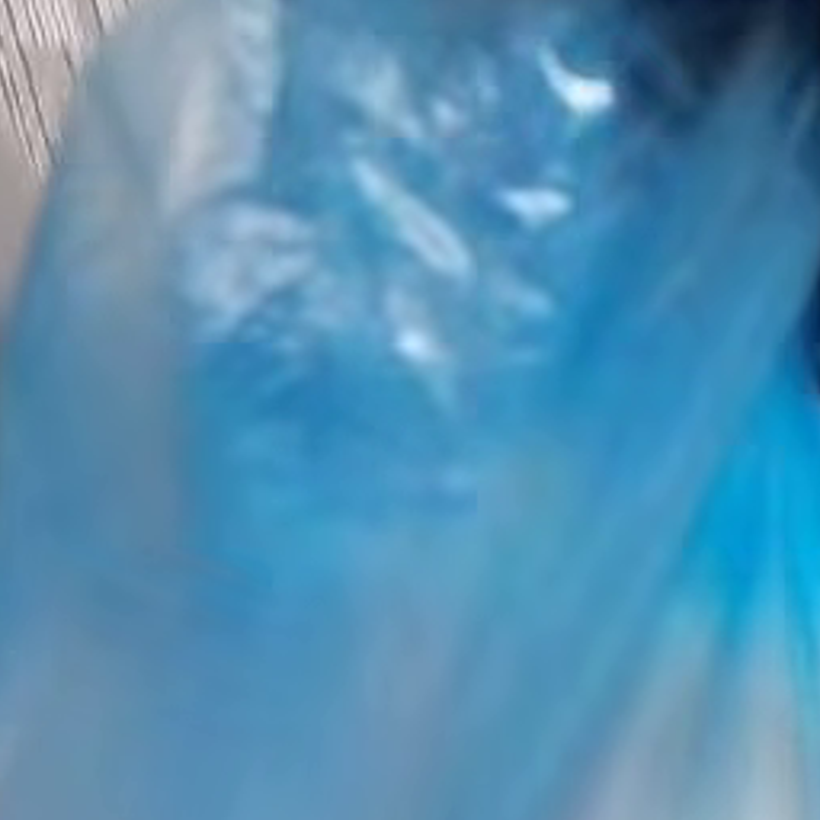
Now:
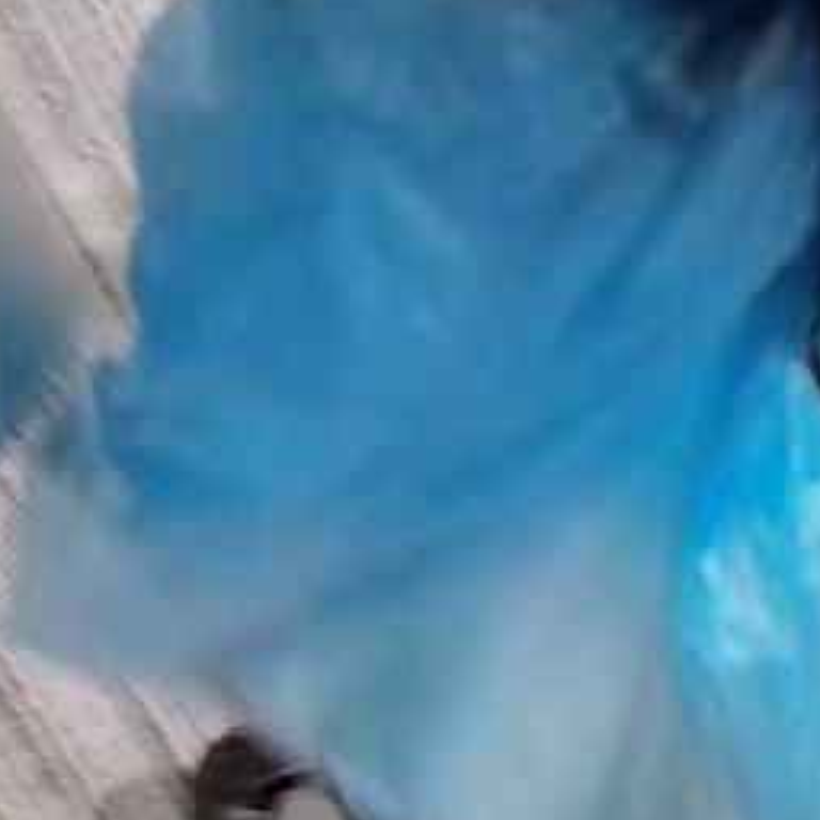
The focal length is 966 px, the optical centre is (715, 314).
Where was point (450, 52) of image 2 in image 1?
moved
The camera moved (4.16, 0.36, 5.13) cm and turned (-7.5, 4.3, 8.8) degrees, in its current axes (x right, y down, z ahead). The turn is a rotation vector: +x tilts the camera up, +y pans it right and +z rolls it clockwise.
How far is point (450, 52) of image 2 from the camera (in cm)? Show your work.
Same point in image 1: it moved, so can't triangulate
Depth ≈ 7.6 cm
